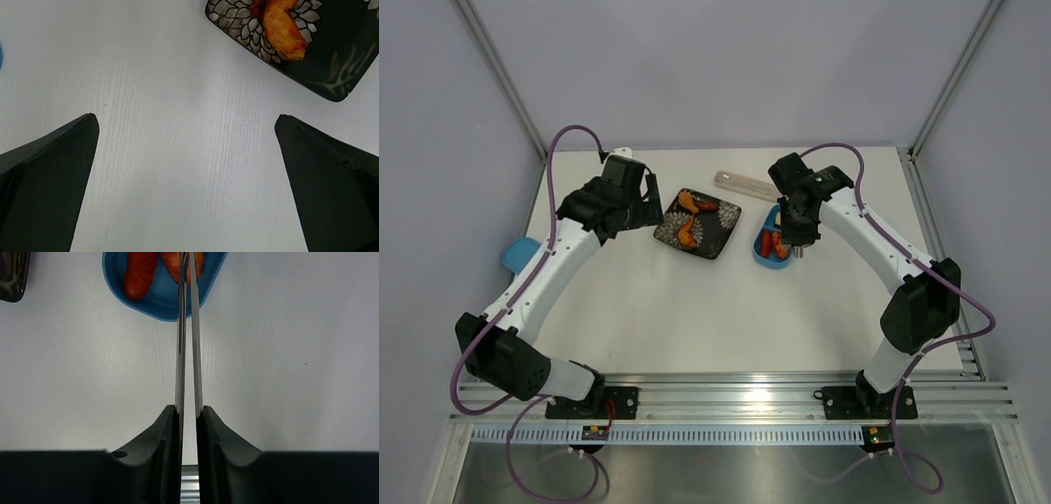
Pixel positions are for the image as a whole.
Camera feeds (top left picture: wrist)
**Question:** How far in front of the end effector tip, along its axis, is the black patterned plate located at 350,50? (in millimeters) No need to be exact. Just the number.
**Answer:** 177

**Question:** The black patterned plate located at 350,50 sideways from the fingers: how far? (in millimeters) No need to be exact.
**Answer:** right by 182

